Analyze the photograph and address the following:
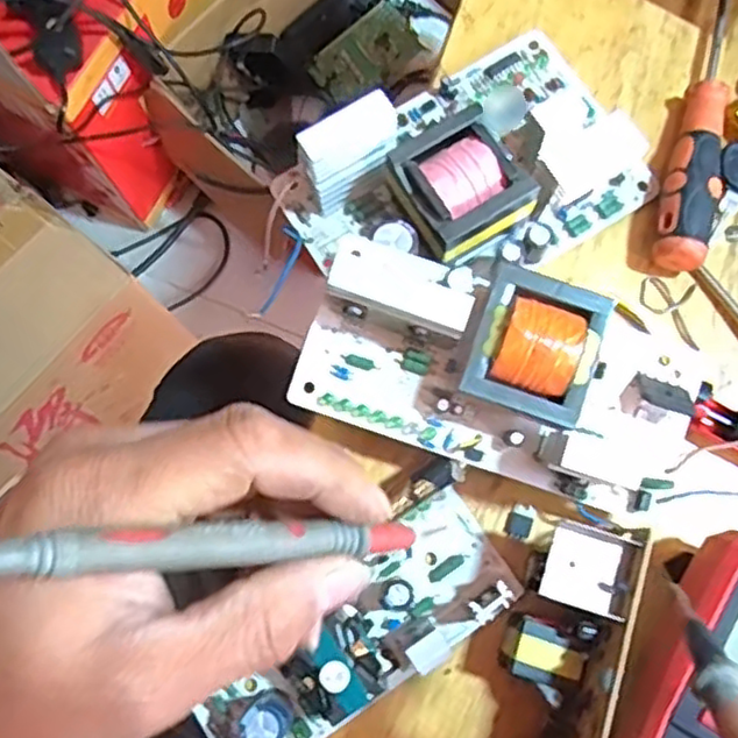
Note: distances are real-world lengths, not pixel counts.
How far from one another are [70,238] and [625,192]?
437 millimetres

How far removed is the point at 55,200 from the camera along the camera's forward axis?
1002mm

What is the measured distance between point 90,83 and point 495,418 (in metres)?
0.603

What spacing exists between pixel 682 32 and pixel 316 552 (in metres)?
0.351

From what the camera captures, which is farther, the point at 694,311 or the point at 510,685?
the point at 694,311

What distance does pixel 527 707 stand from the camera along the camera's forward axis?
13.06 inches

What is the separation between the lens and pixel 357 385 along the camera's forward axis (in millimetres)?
329

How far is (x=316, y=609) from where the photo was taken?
20.6 centimetres

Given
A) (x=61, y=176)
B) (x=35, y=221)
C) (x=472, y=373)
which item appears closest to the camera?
(x=472, y=373)

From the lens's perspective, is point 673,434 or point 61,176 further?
point 61,176

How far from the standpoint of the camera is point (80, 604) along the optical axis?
0.607 ft

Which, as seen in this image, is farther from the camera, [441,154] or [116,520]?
[441,154]

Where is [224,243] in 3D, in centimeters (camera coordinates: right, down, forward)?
(-18.5, -15.9, 98.1)

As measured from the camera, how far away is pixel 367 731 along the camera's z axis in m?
0.334

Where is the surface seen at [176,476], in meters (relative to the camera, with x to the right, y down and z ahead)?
(-0.047, 0.026, 0.186)

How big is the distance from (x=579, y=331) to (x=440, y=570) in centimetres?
12.4

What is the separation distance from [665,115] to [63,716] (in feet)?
1.234

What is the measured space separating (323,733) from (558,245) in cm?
24.9

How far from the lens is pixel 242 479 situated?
190mm

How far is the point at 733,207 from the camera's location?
0.381m

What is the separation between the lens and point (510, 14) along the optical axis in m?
0.415

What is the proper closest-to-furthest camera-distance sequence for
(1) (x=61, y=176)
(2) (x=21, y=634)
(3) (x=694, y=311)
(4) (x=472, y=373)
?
(2) (x=21, y=634), (4) (x=472, y=373), (3) (x=694, y=311), (1) (x=61, y=176)

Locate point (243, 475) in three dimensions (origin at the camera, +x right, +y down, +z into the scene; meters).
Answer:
(-0.031, 0.026, 0.189)
